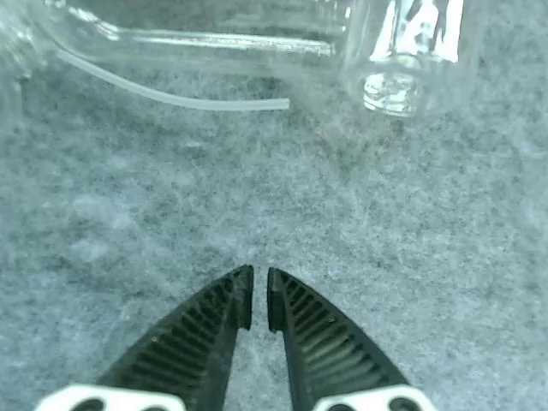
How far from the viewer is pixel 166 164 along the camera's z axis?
0.437 feet

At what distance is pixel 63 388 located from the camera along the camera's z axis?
12.3cm

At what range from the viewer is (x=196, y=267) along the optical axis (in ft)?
0.427

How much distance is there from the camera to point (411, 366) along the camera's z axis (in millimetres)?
136

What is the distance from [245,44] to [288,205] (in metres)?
0.061

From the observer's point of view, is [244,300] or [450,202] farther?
[450,202]

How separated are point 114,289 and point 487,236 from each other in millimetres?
133

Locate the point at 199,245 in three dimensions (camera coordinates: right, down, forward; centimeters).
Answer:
(-2.8, 1.3, 13.1)

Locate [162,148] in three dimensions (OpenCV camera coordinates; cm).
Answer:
(-4.2, -2.0, 13.4)

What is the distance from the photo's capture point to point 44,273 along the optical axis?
4.92 inches

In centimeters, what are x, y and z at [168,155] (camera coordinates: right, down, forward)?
(-4.0, -1.7, 13.4)

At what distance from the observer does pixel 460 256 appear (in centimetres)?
14.2

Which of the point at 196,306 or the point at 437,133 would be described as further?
the point at 437,133

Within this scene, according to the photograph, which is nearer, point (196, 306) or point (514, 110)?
point (196, 306)

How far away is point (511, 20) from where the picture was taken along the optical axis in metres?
0.154

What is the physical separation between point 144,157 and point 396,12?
10.9 cm

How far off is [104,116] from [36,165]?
27mm

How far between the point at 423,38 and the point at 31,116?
14.4cm

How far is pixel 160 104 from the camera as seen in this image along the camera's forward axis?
0.444ft

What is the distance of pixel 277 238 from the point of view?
0.135 metres

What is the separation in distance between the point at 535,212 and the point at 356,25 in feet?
0.322
